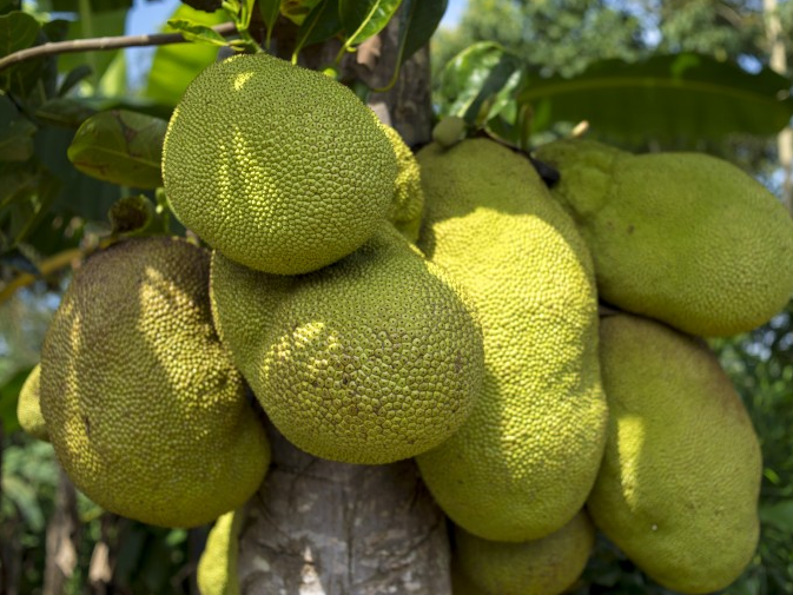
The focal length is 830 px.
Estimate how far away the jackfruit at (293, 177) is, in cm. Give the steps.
Edge pixels: (161, 164), (397, 164)
True size ≈ 23.9 cm
Size in the image = 397 - 161 = 236 px
Distance = focal length × true size / size in the image = 830 × 23.9 / 236 = 84.1 cm
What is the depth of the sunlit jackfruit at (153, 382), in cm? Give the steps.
Edge pixels: (153, 236), (153, 525)
True size ≈ 35.4 cm
Size in the image = 525 - 236 = 289 px
Distance = focal length × true size / size in the image = 830 × 35.4 / 289 = 101.7 cm
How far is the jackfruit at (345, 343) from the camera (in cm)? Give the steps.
Edge pixels: (220, 340), (482, 340)
True size ≈ 27.2 cm
Size in the image = 482 - 220 = 262 px
Distance = focal length × true size / size in the image = 830 × 27.2 / 262 = 86.2 cm
